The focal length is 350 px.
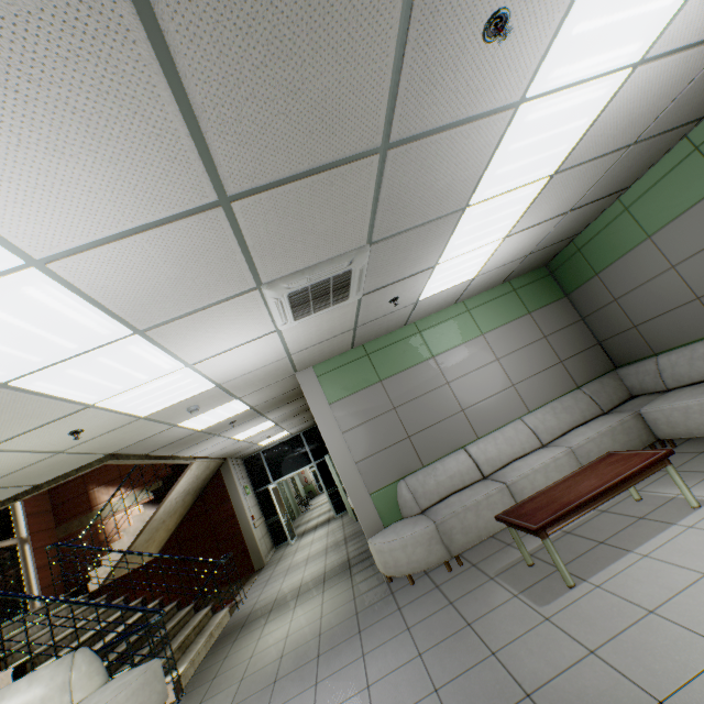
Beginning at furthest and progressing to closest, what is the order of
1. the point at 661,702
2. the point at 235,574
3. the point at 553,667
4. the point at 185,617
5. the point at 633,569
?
the point at 235,574 > the point at 185,617 > the point at 633,569 > the point at 553,667 > the point at 661,702

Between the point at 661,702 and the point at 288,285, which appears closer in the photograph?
the point at 661,702

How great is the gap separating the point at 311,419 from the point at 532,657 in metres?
9.58

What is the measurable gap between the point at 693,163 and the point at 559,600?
488 centimetres

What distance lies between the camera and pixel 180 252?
7.11ft

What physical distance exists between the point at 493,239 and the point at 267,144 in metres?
3.29

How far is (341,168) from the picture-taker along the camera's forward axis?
83.7 inches

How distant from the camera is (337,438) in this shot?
18.0 feet

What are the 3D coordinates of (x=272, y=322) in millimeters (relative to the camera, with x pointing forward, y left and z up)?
(3643, 825, 302)

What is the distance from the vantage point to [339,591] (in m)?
5.41

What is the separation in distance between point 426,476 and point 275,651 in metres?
2.93

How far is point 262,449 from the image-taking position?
1298 centimetres

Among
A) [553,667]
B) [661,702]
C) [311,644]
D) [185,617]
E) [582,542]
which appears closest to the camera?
[661,702]

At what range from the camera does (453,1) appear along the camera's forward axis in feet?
5.02

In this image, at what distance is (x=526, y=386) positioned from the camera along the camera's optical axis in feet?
19.4

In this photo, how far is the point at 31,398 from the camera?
9.59 feet

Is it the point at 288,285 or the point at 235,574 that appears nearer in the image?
the point at 288,285

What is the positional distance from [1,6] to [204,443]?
7546mm

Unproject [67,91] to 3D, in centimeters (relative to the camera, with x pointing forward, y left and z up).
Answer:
(123, 99, 91)

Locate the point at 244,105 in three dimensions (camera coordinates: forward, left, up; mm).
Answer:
(1537, 468, 1078)

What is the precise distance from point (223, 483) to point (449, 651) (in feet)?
30.5

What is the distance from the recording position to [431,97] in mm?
1942

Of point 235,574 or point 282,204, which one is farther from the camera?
point 235,574
